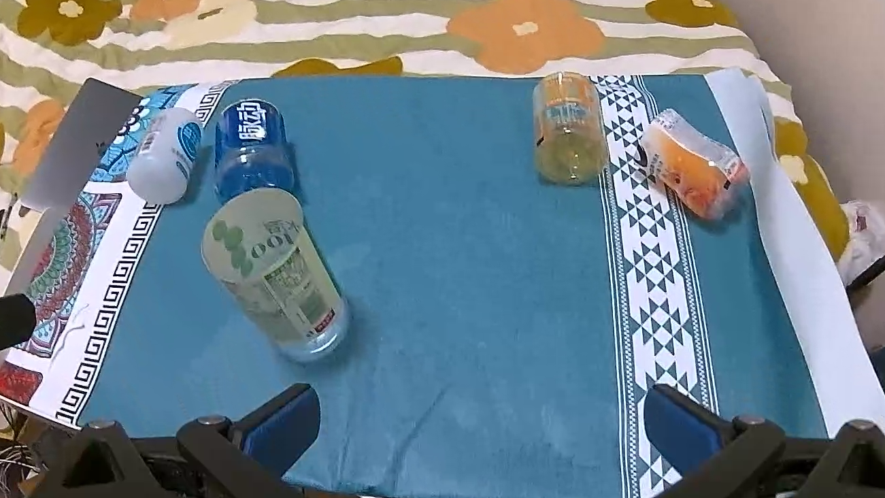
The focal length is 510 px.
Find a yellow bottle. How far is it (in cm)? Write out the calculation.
Position in the image: (571, 143)
Opposite edges: (535, 128), (603, 128)
Size in pixels = 603 - 535 = 68 px
True size ~ 5.3 cm
Distance = focal length * true size / size in pixels = 510 * 5.3 / 68 = 39.8 cm
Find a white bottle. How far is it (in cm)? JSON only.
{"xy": [158, 171], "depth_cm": 37.2}
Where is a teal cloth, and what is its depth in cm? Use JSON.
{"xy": [488, 377], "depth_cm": 32.6}
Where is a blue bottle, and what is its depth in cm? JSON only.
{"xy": [253, 156], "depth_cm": 35.3}
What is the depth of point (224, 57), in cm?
84.4
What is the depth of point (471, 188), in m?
0.411
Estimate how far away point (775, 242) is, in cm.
33.2
